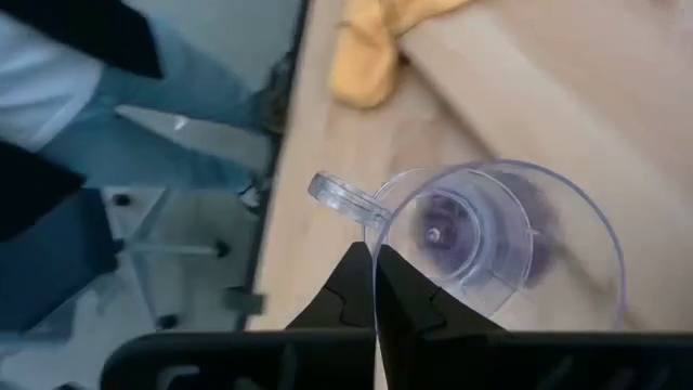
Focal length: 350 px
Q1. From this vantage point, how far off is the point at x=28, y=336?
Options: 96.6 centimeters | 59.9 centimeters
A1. 96.6 centimeters

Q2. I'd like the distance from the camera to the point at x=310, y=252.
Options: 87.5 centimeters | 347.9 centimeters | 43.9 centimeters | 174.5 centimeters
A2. 43.9 centimeters

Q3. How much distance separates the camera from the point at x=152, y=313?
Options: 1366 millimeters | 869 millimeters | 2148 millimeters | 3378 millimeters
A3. 1366 millimeters

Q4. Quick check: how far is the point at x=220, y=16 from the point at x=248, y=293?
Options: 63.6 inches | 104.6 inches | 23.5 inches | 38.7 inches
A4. 63.6 inches

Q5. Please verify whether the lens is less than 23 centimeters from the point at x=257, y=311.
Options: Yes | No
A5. No

